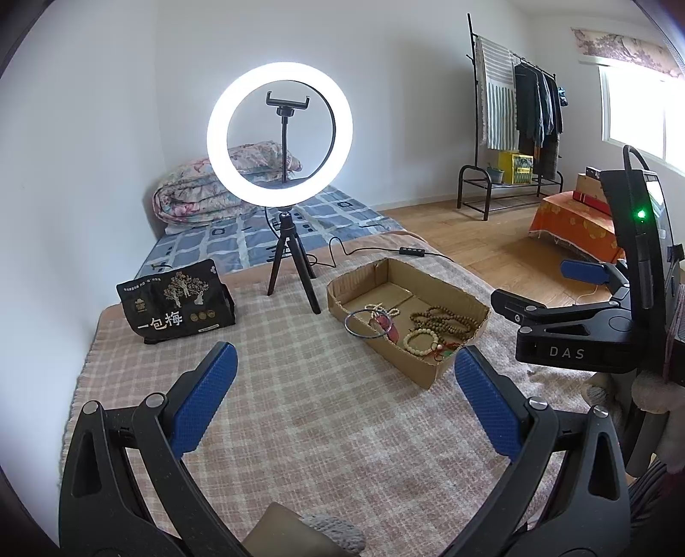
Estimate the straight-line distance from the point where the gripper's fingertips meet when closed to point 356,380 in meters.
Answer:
0.275

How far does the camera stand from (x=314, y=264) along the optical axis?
690 millimetres

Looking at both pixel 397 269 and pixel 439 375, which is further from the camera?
pixel 397 269

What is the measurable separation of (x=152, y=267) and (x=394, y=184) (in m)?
1.760

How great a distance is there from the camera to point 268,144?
1.126 m

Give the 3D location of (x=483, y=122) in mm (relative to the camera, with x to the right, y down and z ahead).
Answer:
(1054, -1113, 1553)

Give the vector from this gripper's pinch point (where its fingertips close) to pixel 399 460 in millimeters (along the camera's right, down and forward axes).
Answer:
(68, 196, 125)

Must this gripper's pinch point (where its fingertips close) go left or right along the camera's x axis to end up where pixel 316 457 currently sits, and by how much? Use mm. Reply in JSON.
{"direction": "left", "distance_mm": 34}

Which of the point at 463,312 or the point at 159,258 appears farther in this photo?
the point at 159,258

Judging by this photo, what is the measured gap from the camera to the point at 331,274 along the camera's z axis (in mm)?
641

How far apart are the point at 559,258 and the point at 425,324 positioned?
1440mm

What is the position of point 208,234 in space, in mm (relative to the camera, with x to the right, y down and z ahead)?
(-577, -155, 1018)

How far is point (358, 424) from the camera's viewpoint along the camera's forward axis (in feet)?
1.006

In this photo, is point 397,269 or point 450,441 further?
point 397,269

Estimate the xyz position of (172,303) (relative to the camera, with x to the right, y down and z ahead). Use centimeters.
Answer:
(-33.7, 6.4, 44.1)

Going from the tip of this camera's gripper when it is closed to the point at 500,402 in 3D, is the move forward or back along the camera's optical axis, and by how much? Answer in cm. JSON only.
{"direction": "back", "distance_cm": 6.0}

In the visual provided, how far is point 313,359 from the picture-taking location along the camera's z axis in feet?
1.364

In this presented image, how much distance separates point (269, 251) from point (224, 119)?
1.759 ft

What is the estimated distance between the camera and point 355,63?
1.417 metres

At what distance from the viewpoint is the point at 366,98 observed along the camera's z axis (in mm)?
1578

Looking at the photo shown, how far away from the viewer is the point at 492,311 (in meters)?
0.468

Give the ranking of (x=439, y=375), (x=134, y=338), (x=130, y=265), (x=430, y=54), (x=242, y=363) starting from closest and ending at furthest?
(x=439, y=375), (x=242, y=363), (x=134, y=338), (x=130, y=265), (x=430, y=54)

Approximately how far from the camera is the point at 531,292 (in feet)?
3.284

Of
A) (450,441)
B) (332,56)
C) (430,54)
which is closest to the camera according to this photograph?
(450,441)

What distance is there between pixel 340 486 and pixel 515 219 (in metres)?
2.188

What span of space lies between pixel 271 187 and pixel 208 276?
0.203 metres

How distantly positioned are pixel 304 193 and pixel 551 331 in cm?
43.7
